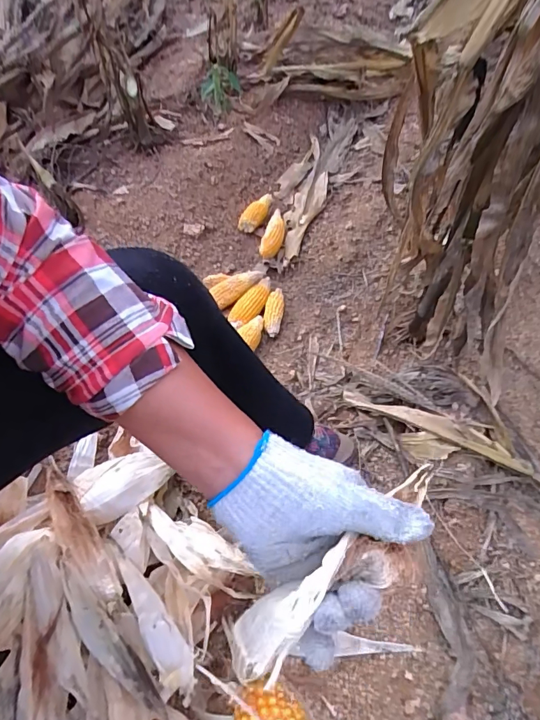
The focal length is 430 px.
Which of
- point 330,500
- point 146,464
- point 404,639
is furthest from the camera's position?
point 146,464

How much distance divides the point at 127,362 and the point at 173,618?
0.459m

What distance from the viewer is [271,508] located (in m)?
0.266

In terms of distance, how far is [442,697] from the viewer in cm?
56.8

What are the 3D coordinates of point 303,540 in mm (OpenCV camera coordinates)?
(21, 116, 277)

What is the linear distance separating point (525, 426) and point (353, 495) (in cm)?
68.6

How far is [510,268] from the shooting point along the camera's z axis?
56.0 cm

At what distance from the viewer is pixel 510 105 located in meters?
0.462

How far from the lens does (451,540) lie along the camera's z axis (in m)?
0.671

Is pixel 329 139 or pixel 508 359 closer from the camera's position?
pixel 508 359

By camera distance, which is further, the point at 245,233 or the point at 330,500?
the point at 245,233

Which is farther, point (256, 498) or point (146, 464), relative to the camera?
point (146, 464)

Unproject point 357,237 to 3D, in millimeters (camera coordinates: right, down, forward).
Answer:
(199, -281, 990)

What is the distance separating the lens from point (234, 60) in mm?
1236

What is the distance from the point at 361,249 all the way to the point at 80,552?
31.01 inches

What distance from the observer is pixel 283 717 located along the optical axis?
0.868ft

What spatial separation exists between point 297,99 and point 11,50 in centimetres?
70.2

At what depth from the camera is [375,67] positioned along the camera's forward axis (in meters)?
1.300

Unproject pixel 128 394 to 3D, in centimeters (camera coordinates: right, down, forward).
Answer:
(-9.0, 2.2, 27.5)

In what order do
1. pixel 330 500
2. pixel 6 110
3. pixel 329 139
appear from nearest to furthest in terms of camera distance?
pixel 330 500, pixel 6 110, pixel 329 139

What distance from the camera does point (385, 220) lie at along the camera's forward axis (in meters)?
1.000

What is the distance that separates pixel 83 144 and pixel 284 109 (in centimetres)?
54.0

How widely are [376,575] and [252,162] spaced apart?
42.50 inches
